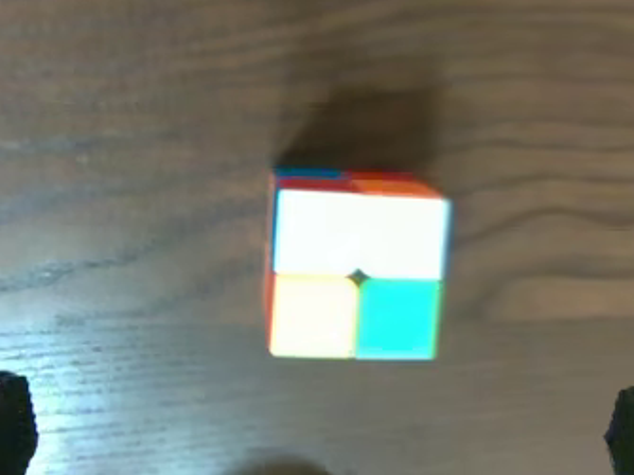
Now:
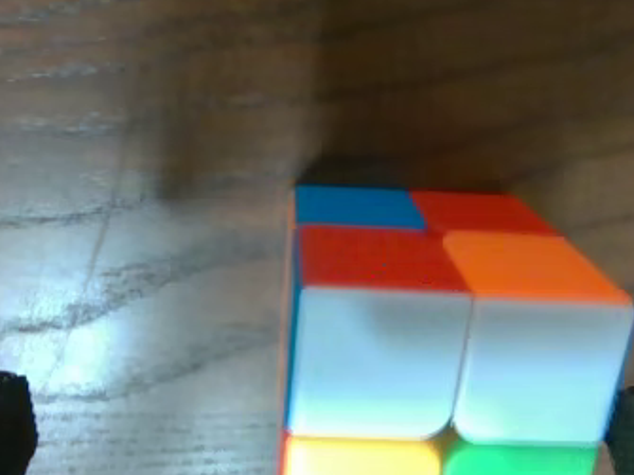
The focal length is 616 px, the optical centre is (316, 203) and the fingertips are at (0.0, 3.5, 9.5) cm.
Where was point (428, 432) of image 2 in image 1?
[348, 272]
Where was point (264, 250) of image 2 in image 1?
[247, 211]
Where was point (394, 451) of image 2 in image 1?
[332, 281]
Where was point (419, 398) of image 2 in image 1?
[344, 251]
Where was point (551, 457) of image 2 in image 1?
[416, 287]
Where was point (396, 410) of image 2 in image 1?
[332, 258]
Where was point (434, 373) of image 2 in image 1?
[349, 237]
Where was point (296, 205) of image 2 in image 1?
[269, 175]
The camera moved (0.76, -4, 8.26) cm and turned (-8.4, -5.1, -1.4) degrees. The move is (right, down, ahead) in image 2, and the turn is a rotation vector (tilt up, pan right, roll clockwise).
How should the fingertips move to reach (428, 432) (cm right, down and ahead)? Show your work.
Match in image 1: (348, 272)
Lens distortion: small
Corrected for the turn = (348, 272) rotated by (8.4, 5.1, 1.4) degrees = (403, 183)
Parallax in y = 183 − 432 = -249 px
Pixels from centre = 183 − 203 = -20 px
Depth = (focal length × move down − pixels from centre × move ahead) / parallax = (616 × (-4) − (-20) × 8.26) / (-249) = (-2464 − (-165.2)) / (-249) = -2298.8 / (-249) = 9.2 cm
Right of the camera = (x − centre x) × depth / focal length = (428 − 316) × 9.2 / 616 = 1.7 cm
Down from the camera = (y − centre y) × depth / focal length = (432 − 203) × 9.2 / 616 = 3.4 cm
From the fingertips = (right, down, depth) − fingertips = (1.7, 3.4, 9.2) − (0.0, 3.5, 9.5) = (1.7, -0.1, -0.3) cm
Would the fingertips close on that exact spot? yes
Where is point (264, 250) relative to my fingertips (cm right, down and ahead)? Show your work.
Match in image 1: (247, 211)
Lens distortion: small
Corrected for the turn = (247, 211) rotated by (8.4, 5.1, 1.4) degrees = (303, 119)
Parallax in y = 119 − 250 = -131 px
Pixels from centre = 119 − 203 = -84 px
Depth = (focal length × move down − pixels from centre × move ahead) / parallax = (616 × (-4) − (-84) × 8.26) / (-131) = (-2464 − (-693.84)) / (-131) = -1770.16 / (-131) = 13.5 cm
Right of the camera = (x − centre x) × depth / focal length = (264 − 316) × 13.5 / 616 = -1.1 cm
Down from the camera = (y − centre y) × depth / focal length = (250 − 203) × 13.5 / 616 = 1.0 cm
From the fingertips = (right, down, depth) − fingertips = (-1.1, 1.0, 13.5) − (0.0, 3.5, 9.5) = (-1.1, -2.5, 4.0) cm
Would the fingertips close on that exact spot? no
